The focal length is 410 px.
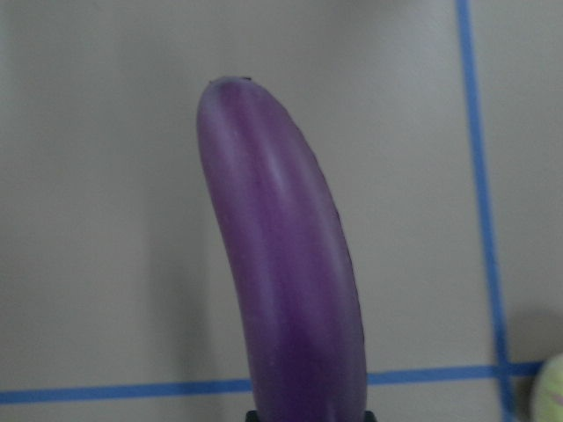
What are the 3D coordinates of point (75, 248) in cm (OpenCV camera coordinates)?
(-15.2, 2.6, 30.0)

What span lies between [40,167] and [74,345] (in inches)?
5.25

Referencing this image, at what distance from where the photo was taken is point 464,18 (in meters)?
0.304

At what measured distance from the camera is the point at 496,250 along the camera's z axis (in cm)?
30.3

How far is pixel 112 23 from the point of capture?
302 millimetres

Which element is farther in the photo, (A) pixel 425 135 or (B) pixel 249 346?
(A) pixel 425 135

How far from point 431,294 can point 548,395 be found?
92mm

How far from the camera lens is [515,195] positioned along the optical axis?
11.95 inches

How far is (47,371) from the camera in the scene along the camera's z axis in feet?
0.982

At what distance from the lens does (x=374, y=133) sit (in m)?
0.303

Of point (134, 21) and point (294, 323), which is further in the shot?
point (134, 21)

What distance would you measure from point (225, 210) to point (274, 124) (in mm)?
26

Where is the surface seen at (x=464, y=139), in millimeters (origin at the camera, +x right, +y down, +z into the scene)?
(136, -55, 304)

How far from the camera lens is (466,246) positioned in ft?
0.992

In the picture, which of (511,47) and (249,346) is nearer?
(249,346)

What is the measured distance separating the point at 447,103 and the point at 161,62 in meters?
0.214

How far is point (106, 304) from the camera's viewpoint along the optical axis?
0.300m

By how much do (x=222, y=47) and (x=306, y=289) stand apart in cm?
25.3

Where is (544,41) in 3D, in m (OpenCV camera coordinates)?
(0.198, -0.129, 0.305)

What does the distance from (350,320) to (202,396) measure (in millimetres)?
235

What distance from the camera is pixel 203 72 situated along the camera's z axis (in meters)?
0.303
